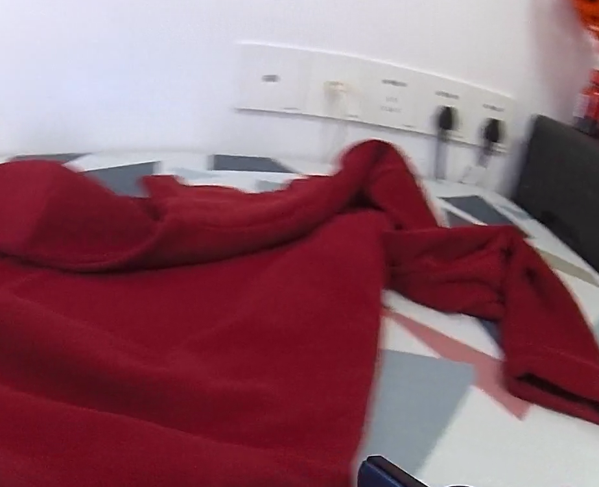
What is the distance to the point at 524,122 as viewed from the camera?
0.710 m

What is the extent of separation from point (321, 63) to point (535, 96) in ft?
1.167

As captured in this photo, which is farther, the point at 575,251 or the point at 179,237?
the point at 575,251

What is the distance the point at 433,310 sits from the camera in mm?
352

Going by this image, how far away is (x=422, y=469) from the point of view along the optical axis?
0.694 feet

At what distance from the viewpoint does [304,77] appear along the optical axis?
24.48 inches

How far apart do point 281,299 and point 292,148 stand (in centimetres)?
45.0

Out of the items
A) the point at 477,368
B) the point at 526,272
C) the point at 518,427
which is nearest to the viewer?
the point at 518,427

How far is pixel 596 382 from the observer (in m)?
0.269

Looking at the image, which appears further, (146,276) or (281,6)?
(281,6)

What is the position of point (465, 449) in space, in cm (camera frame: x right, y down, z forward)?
(9.1, 10.2, 22.9)

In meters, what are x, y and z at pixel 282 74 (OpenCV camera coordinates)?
(-0.014, -0.224, 0.615)

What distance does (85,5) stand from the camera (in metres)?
0.520

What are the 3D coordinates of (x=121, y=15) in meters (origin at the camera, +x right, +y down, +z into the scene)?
(-0.205, -0.298, 0.538)

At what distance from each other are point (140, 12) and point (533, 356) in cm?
56.0

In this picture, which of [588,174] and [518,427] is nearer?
[518,427]

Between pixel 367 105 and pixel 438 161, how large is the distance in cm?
14.2

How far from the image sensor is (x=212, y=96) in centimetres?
60.8

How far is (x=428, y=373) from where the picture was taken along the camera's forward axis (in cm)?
28.2

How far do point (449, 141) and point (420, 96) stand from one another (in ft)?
0.277

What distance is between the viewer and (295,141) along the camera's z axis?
65.6 centimetres

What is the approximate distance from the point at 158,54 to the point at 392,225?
37.5cm

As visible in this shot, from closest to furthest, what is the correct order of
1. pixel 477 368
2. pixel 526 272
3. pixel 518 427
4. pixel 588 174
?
pixel 518 427
pixel 477 368
pixel 526 272
pixel 588 174
